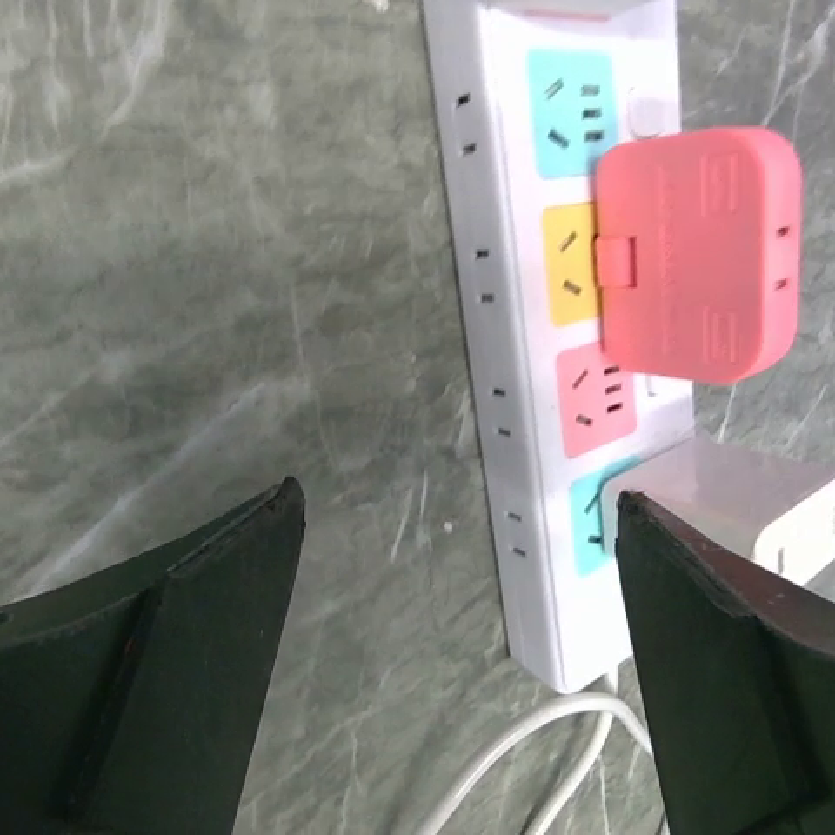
To place the pink adapter at the white power strip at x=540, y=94, the robot would have to move it horizontally to the left in the image.
Toward the white power strip, the pink adapter must move in the image in this vertical direction: up.
